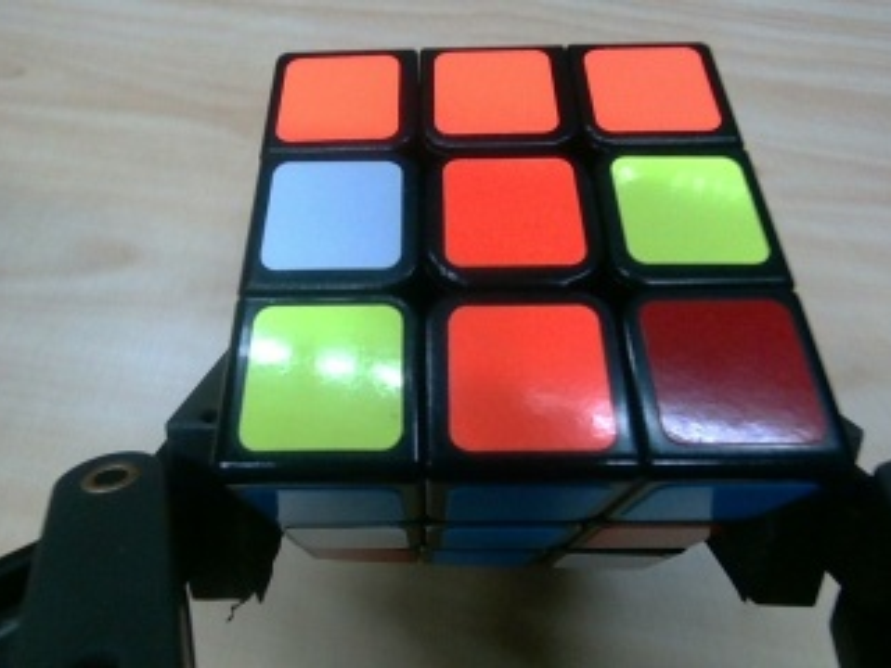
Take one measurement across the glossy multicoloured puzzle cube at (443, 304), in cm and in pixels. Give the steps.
Physical span ≈ 5.7 cm
Edge pixels: (238, 304), (797, 304)
Span in the image = 797 - 238 = 559 px
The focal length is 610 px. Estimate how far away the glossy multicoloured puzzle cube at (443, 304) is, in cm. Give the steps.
Depth = focal length · physical span / span in the image = 610 · 5.7 / 559 = 6.2 cm
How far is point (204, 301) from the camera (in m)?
0.15
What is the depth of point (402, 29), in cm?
20.5
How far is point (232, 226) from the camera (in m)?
0.16
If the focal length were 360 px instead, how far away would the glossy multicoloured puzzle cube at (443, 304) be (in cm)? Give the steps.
Depth = focal length · physical span / span in the image = 360 · 5.7 / 559 = 3.7 cm
